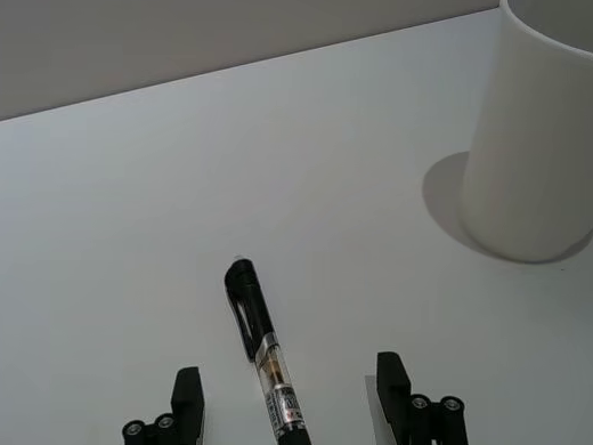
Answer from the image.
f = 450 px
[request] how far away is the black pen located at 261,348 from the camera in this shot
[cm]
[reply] 18.9cm.
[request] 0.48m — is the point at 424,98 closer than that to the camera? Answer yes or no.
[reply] Yes.
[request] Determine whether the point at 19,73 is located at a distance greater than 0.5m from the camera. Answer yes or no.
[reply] No.
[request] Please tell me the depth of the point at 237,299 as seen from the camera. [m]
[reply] 0.207m.
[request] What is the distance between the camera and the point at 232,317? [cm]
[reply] 20.6cm.
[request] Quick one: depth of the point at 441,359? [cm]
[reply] 19.6cm.
